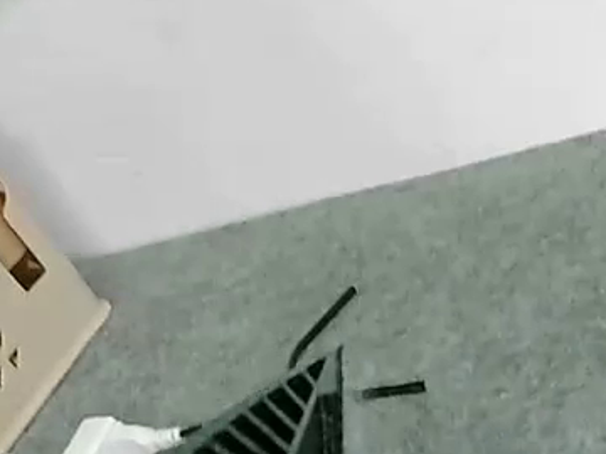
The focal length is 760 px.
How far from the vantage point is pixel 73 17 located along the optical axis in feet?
1.687

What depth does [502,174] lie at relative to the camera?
47.1 cm

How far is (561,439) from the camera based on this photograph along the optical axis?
0.965ft

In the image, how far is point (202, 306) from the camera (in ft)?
1.626

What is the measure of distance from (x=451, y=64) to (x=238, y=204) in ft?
0.626

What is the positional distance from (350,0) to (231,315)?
205 mm

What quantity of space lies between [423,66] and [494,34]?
0.047m

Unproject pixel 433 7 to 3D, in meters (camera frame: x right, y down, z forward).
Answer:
(0.078, -0.131, 0.455)

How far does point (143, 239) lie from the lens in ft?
2.001

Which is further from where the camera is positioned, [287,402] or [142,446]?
[142,446]

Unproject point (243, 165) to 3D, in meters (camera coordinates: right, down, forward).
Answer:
(-0.042, -0.044, 0.549)

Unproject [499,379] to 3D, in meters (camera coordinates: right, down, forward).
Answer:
(0.088, 0.069, 0.334)

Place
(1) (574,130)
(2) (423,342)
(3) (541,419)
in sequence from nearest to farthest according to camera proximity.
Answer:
(3) (541,419), (2) (423,342), (1) (574,130)

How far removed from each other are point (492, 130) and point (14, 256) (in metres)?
0.309

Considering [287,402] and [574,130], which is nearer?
[287,402]

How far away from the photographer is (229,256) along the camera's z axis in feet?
1.752

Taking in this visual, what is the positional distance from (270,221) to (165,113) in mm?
103

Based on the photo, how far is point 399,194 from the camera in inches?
19.84

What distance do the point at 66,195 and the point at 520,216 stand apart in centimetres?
35.0

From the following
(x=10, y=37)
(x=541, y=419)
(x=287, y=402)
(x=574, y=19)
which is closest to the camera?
(x=287, y=402)

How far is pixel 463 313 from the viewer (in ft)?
1.251

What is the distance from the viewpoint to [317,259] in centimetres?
48.3

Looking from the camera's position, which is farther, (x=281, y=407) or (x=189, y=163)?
(x=189, y=163)
